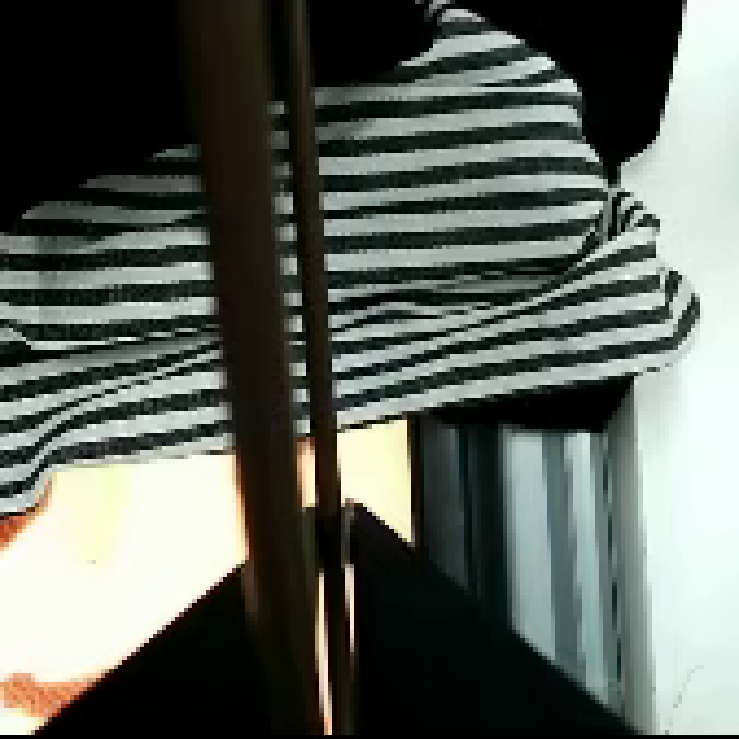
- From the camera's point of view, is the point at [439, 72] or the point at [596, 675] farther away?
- The point at [596, 675]
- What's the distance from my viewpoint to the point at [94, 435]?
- 233 mm
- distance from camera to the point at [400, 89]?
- 244 mm
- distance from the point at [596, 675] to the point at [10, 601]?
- 175 mm
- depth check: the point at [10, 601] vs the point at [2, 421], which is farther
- The point at [10, 601]
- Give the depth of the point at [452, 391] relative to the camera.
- 253 mm
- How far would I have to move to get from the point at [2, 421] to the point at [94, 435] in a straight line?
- 20 mm
